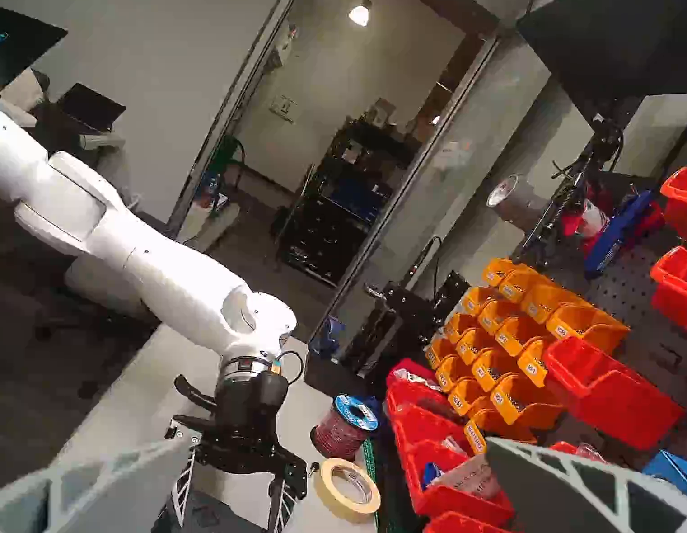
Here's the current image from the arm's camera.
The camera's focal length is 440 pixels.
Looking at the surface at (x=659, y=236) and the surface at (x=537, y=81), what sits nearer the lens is the surface at (x=659, y=236).
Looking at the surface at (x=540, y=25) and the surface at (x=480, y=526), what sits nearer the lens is the surface at (x=480, y=526).
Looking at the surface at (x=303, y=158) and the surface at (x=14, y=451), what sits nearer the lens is the surface at (x=14, y=451).
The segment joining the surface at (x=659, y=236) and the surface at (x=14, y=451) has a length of 1.8 m.
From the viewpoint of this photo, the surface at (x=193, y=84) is 2.4 m away.
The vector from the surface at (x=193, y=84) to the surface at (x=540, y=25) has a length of 2.0 m.
